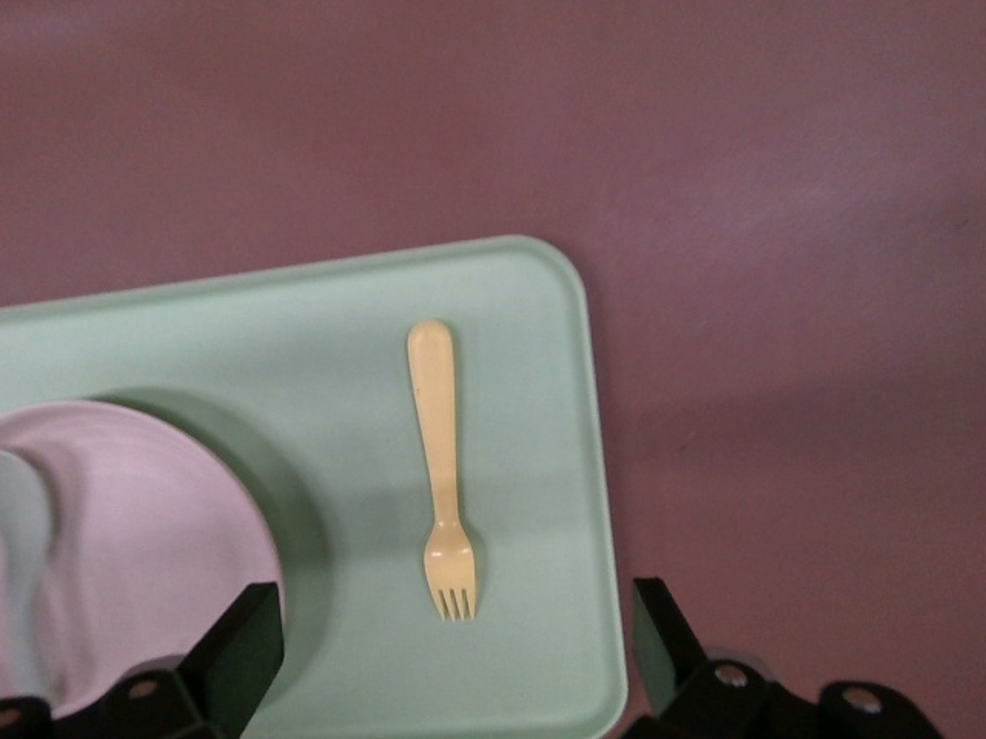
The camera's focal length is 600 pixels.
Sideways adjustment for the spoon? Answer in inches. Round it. 9 inches to the left
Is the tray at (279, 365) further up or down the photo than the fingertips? up
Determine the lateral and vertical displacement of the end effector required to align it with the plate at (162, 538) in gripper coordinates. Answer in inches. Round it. 7 inches to the left, 2 inches down
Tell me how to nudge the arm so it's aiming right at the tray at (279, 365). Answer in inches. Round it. 4 inches to the left, 2 inches up
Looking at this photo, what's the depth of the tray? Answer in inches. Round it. 12 inches
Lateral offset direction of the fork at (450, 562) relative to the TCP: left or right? left
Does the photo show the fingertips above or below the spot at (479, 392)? below
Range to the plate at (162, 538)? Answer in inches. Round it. 12 inches
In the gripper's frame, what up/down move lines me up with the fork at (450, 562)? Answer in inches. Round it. 2 inches down
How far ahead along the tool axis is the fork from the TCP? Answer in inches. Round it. 5 inches
